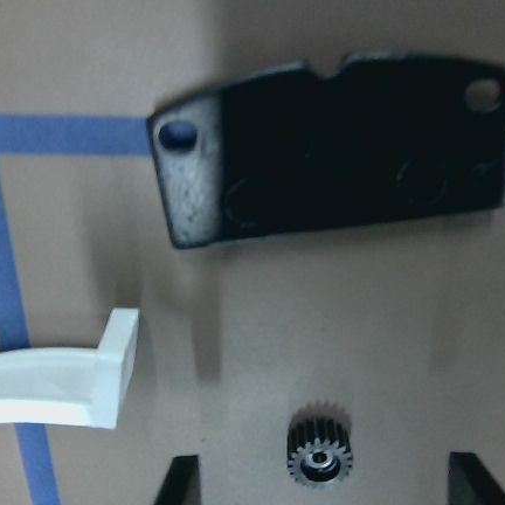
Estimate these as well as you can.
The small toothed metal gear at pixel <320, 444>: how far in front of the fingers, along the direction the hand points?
Around 14 mm.
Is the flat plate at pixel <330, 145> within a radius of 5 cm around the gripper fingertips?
No.
